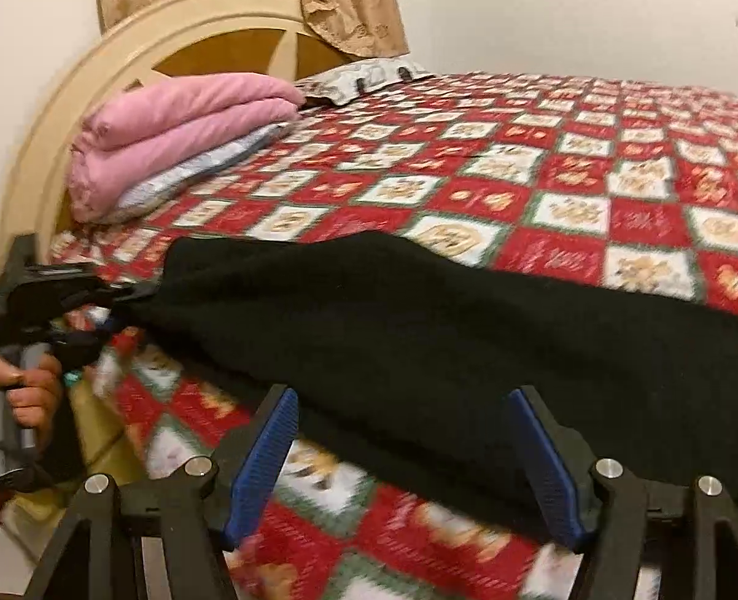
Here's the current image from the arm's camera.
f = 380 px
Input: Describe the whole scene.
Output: A bed with a patterned red and white cover stands against a curved headboard, with folded bedding stacked near the head end. A long piece of black cloth is spread along the near side of the bed. A hand on the left holds a gripper that pinches one end of the cloth, and two more gripper jaws with blue pads show at the bottom.
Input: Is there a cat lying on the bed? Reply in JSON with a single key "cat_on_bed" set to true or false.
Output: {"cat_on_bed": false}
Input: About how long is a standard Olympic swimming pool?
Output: An Olympic swimming pool is 50 metres long.
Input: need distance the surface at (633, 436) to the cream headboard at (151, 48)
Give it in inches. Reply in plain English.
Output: Close to 50.8 inches.
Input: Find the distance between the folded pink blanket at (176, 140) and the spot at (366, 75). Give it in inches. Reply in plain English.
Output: Straight line: 29.3 inches.
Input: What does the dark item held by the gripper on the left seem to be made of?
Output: It seems to be made of soft fabric.
